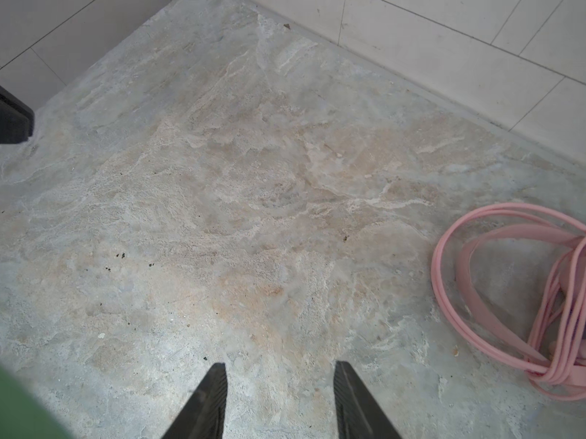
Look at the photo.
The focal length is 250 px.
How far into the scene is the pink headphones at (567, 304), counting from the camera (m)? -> 0.25 m
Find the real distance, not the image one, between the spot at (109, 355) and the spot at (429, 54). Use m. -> 0.63 m
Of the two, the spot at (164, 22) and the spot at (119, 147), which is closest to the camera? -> the spot at (119, 147)
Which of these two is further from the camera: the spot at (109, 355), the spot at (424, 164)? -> the spot at (424, 164)
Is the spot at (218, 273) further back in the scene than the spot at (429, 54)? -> no
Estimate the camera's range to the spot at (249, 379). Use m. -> 0.28 m
